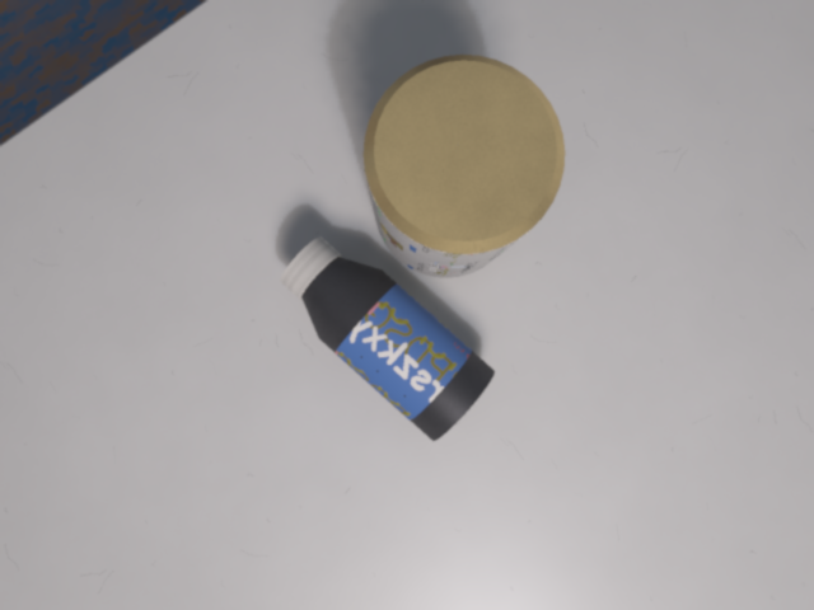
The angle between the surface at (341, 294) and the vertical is 65 degrees.
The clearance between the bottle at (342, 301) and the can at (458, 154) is 1.0 centimeters.
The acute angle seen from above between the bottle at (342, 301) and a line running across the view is 42 degrees.
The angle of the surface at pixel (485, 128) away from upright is 90 degrees.
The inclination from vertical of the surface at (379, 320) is 81 degrees.
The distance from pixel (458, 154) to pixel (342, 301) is 9.5 centimeters.
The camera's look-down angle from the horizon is 87 degrees.
